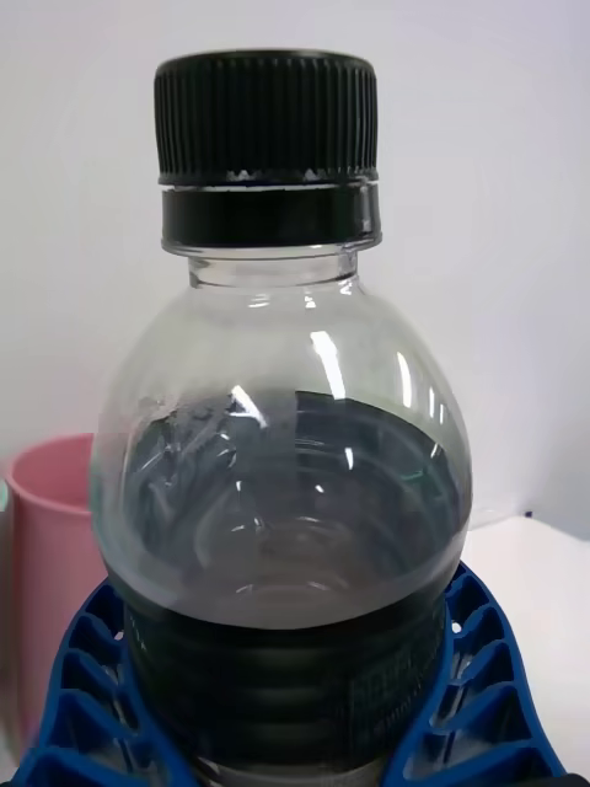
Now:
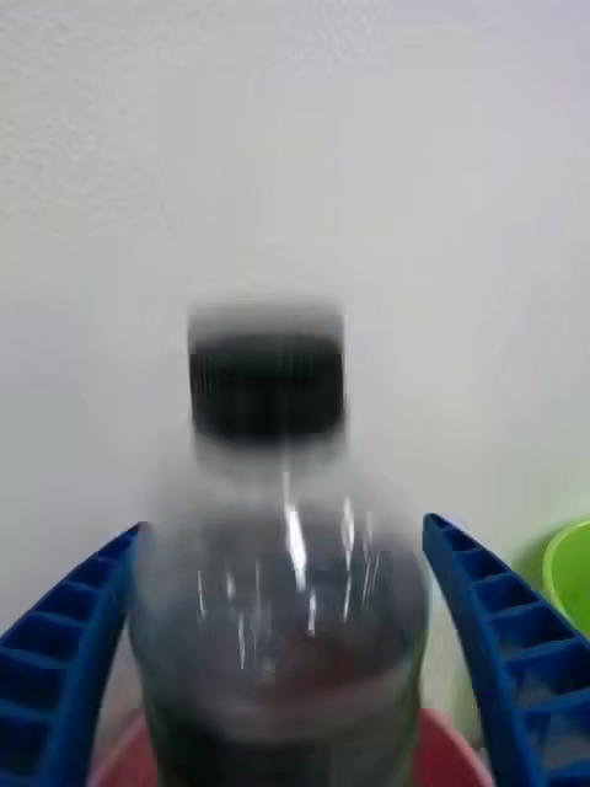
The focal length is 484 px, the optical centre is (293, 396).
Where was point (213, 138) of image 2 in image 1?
[144, 173]
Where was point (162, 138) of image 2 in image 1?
[125, 168]
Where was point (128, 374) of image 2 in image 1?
[93, 255]
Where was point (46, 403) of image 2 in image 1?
[57, 256]
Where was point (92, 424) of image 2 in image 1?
[73, 272]
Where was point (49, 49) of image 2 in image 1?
[91, 131]
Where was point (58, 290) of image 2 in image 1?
[73, 212]
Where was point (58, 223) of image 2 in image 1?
[80, 187]
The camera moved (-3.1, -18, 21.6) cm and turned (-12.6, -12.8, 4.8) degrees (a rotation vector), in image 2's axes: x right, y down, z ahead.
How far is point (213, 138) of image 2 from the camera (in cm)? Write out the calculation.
Match in image 1: (144, 173)
Lens distortion: small
With the camera's turn undone = (144, 173) rotated by (12.6, 12.8, -4.8) degrees = (221, 53)
Parallax in y = 53 − 138 = -85 px
Pixels from centre = 53 − 396 = -343 px
Depth = (focal length × move down − pixels from centre × move ahead) ÷ parallax = (484 × (-18) − (-343) × 21.6) ÷ (-85) = (-8712 − (-7408.8)) ÷ (-85) = -1303.2 ÷ (-85) = 15.3 cm
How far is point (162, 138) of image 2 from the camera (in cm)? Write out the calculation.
Match in image 1: (125, 168)
Lens distortion: small
With the camera's turn undone = (125, 168) rotated by (12.6, 12.8, -4.8) degrees = (201, 52)
Parallax in y = 52 − 138 = -86 px
Pixels from centre = 52 − 396 = -344 px
Depth = (focal length × move down − pixels from centre × move ahead) ÷ parallax = (484 × (-18) − (-344) × 21.6) ÷ (-86) = (-8712 − (-7430.4)) ÷ (-86) = -1281.6 ÷ (-86) = 14.9 cm
